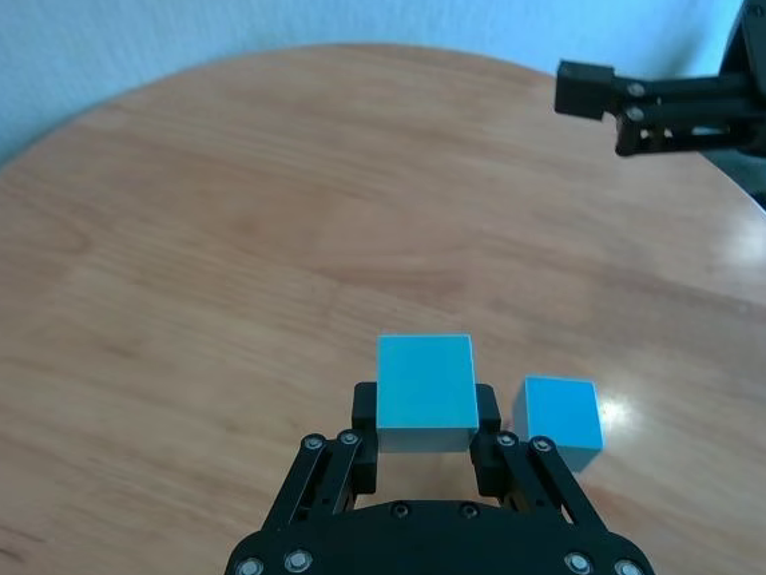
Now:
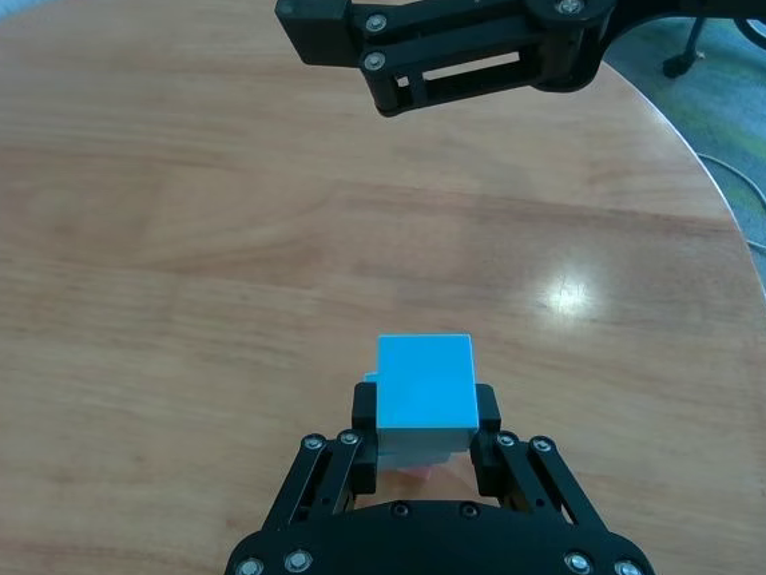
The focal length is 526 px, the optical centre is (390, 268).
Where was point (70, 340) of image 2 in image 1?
[245, 316]
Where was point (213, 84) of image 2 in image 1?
[379, 136]
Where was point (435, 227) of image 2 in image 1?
[564, 283]
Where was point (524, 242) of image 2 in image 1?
[645, 310]
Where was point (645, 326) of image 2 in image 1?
[757, 403]
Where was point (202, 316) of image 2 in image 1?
[357, 318]
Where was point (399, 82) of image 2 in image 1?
[641, 133]
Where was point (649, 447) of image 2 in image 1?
[760, 511]
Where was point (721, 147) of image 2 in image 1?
out of view
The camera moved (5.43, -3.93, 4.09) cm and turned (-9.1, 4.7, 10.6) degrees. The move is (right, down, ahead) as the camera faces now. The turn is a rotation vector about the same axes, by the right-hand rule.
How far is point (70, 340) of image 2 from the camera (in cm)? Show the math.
Same point in image 1: (245, 316)
Lens distortion: small
Corrected for the turn = (245, 316) rotated by (9.1, -4.7, -10.6) degrees = (202, 263)
Parallax in x = 202 − 70 = 132 px
Pixels from centre = 202 − 390 = -188 px
Depth = (focal length × move right − pixels from centre × move ahead) / parallax = (526 × 5.43 − (-188) × 4.09) / 132 = (2856.18 − (-768.92)) / 132 = 3625.1 / 132 = 27.5 cm
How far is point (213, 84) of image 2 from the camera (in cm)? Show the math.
Same point in image 1: (379, 136)
Lens distortion: small
Corrected for the turn = (379, 136) rotated by (9.1, -4.7, -10.6) degrees = (300, 51)
Parallax in x = 300 − 213 = 87 px
Pixels from centre = 300 − 390 = -90 px
Depth = (focal length × move right − pixels from centre × move ahead) / parallax = (526 × 5.43 − (-90) × 4.09) / 87 = (2856.18 − (-368.1)) / 87 = 3224.28 / 87 = 37.1 cm
